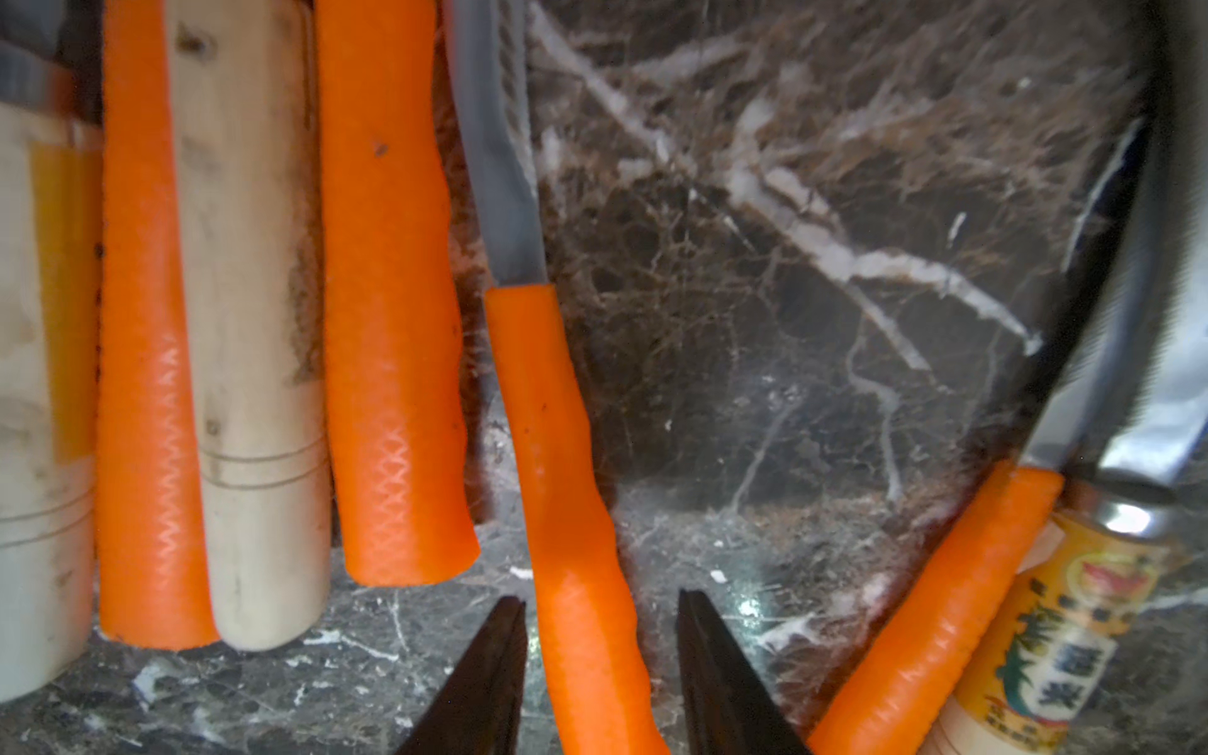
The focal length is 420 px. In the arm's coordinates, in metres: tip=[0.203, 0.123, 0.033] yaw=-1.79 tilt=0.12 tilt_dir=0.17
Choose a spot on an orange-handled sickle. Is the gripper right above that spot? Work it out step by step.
Orange-handled sickle: at (598, 677)
Spot straight below the gripper: (607, 575)
Error right in the picture ≈ -0.002 m
Error up in the picture ≈ -0.028 m
Picture right, in the arm's axes = (cos(yaw), sin(yaw)) = (cos(-1.79), sin(-1.79)) = (-0.217, -0.976)
Picture up, in the arm's axes = (-sin(yaw), cos(yaw)) = (0.976, -0.217)
Move = error right × picture right + error up × picture up = -0.002 × (-0.217, -0.976) + (-0.028) × (0.976, -0.217) = (-0.027, 0.008) m
Target = tip + move = (0.203, 0.123) + (-0.027, 0.008) = (0.176, 0.131) m
Length of the move = √((-0.027)² + 0.008²) = 0.028 m
Lined up (within 0.02 m)? 0.028 ≥ 0.02, so no
